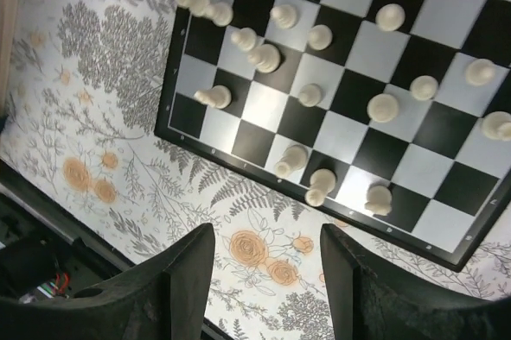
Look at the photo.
> Suppose a grasp at the current spot misses the white pawn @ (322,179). Seen from the camera, which side of the empty grasp is the white pawn on, left or right?
[1] left
[2] right
2
> Relative to the board @ (452,178), is the camera's pointing error a leftward one?
[1] yes
[2] no
1
> To slide the board @ (452,178) away from the centre of the photo, which side of it should you push on, left or right?
[1] left
[2] right
1
> Would shifting the gripper to the right, as the camera sees it, shrink its sideways misalignment with the white pawn?
[1] no
[2] yes
2
